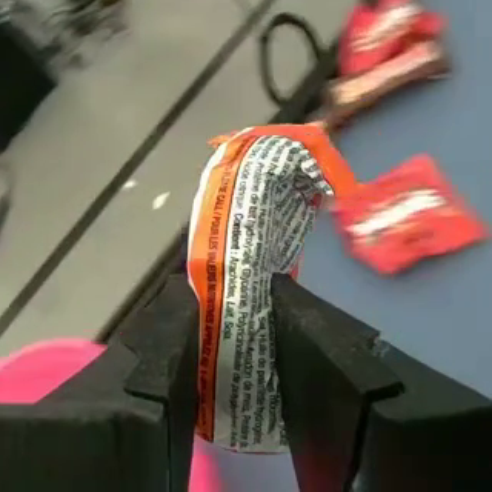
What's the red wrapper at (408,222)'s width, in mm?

79 millimeters

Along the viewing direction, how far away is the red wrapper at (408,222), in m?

0.32 meters

